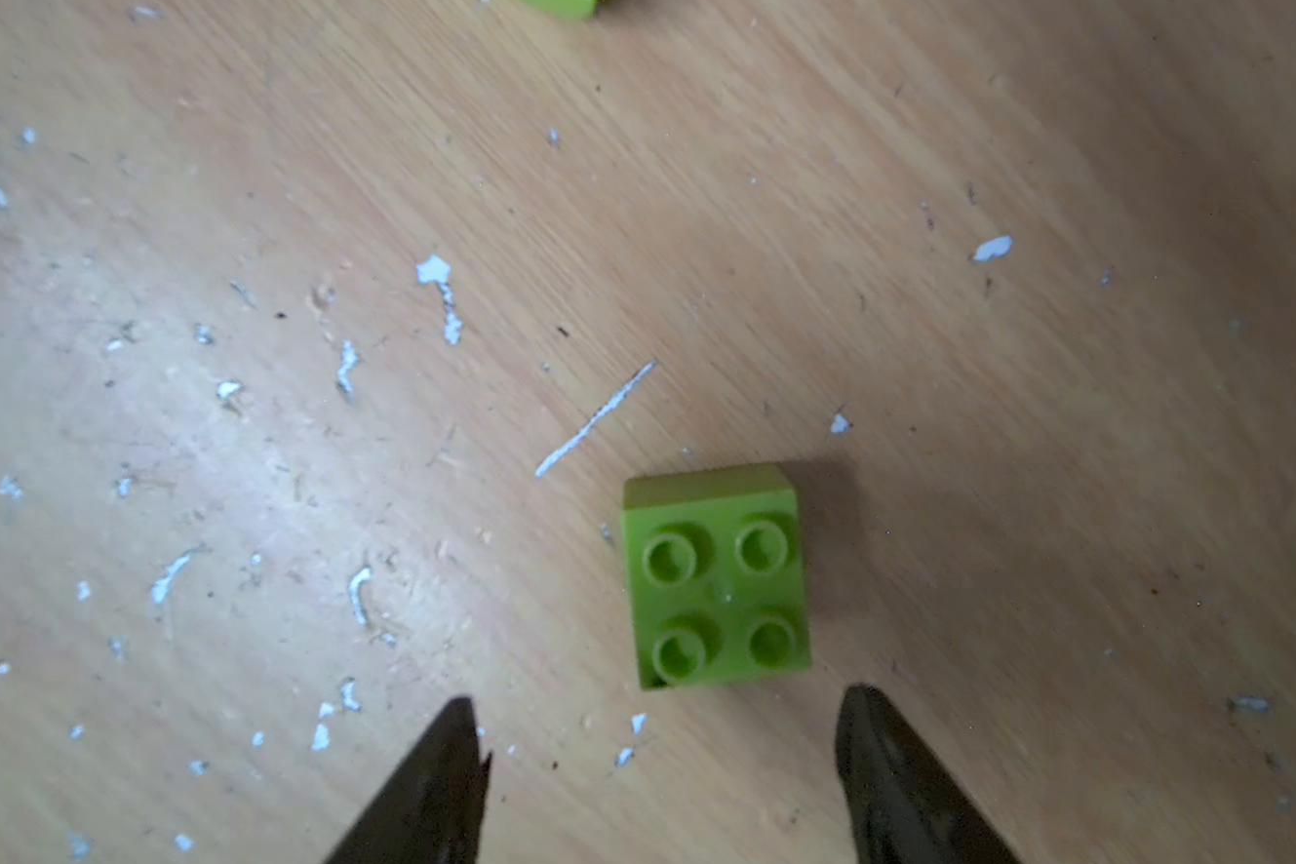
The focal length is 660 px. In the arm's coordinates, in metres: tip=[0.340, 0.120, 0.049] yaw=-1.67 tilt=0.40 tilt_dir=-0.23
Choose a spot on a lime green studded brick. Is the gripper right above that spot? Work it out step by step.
Lime green studded brick: at (710, 526)
Spot straight below the gripper: (646, 657)
Error right in the image ≈ 0.011 m
Error up in the image ≈ 0.021 m
Image right, in the arm's axes = (cos(yaw), sin(yaw)) = (cos(-1.67), sin(-1.67)) = (-0.099, -0.995)
Image up, in the arm's axes = (-sin(yaw), cos(yaw)) = (0.995, -0.099)
Move = error right * image right + error up * image up = 0.011 * (-0.099, -0.995) + 0.021 * (0.995, -0.099) = (0.020, -0.013) m
Target = tip + move = (0.340, 0.120) + (0.020, -0.013) = (0.360, 0.107) m
Distance to move = sqrt(0.020^2 + (-0.013)^2) = 0.024 m
Lined up (within 0.02 m)? 0.024 >= 0.02, so no
